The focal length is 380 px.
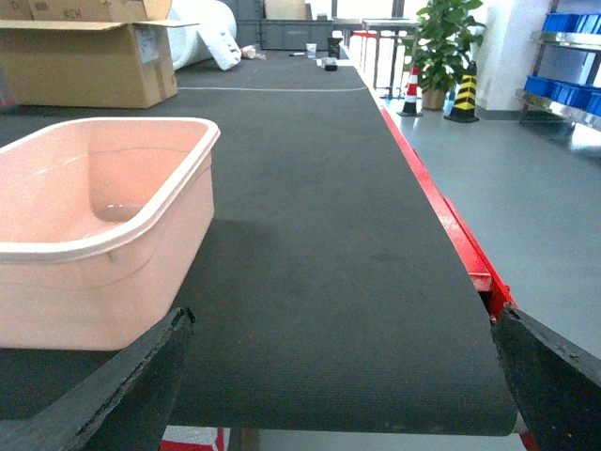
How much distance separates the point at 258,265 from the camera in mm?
493

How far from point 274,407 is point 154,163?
38.7 centimetres

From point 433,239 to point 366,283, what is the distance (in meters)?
0.151

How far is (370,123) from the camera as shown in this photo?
107.8 cm

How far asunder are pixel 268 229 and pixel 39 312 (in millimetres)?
316

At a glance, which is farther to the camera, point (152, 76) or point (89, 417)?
point (152, 76)

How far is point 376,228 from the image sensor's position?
57.3 cm

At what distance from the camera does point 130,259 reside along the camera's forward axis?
11.81 inches

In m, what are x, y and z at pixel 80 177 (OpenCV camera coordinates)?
(-0.326, -0.083, 0.541)

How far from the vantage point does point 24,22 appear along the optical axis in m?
1.102

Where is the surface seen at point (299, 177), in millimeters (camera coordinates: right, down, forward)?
(-14, -114, 750)

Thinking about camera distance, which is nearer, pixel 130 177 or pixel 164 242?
pixel 164 242

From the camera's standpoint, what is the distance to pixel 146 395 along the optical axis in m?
0.081

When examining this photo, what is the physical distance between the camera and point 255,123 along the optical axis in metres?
1.079

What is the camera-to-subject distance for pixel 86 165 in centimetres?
54.9

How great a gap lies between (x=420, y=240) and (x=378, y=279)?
11.9cm

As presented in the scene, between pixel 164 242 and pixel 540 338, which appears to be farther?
pixel 164 242

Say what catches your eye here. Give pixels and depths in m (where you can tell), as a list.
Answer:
- potted plant (441, 38)
- box (103, 244): 0.265 m
